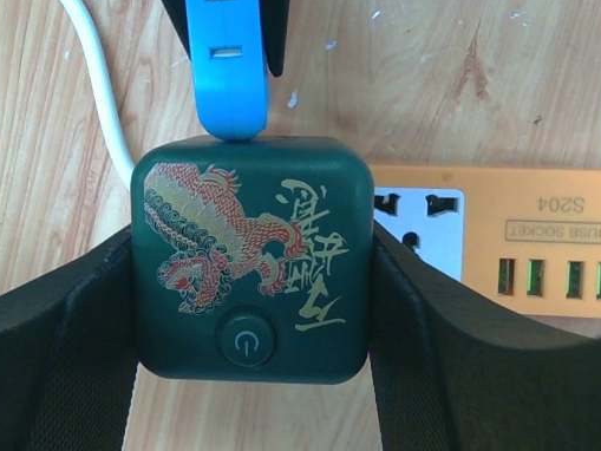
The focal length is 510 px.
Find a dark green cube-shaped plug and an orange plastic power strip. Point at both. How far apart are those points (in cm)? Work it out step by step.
Dark green cube-shaped plug: pixel (250, 209), depth ≈ 11.2 cm
Orange plastic power strip: pixel (561, 226), depth ≈ 16.7 cm
Offset in the image plane ≈ 10.1 cm
Depth offset = 16.7 - 11.2 = 5.5 cm
Straight-line distance = √(offset in the image plane² + depth offset²) = √(10.1² + 5.5²) = 11.5 cm
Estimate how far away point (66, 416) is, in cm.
8.5
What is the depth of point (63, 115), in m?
0.215
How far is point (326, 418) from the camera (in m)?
0.208
